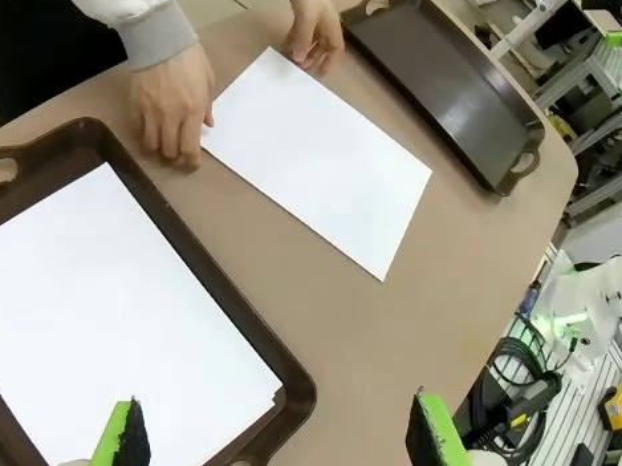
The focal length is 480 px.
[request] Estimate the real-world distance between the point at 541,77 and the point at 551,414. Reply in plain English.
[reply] Estimated: 278.4 cm.
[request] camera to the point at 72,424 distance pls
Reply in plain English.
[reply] 36.7 cm from the camera.
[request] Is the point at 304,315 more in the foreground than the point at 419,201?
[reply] yes
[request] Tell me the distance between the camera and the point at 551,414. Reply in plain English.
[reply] Around 84.9 cm.
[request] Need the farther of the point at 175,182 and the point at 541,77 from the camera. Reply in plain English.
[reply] Looks like the point at 541,77.
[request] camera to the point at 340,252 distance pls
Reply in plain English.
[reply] I'd say 57.1 cm.
